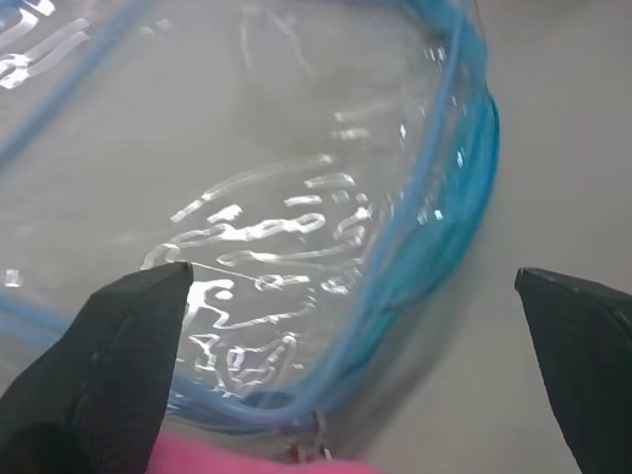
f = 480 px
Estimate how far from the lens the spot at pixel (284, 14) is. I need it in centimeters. 24.5 centimeters
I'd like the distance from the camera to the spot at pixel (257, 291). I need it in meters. 0.147 meters
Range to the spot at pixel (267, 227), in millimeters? 166 millimeters
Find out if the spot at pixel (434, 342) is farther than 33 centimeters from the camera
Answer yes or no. no
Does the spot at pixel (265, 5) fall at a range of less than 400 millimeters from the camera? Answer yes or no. yes
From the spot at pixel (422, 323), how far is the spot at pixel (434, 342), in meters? 0.007 meters
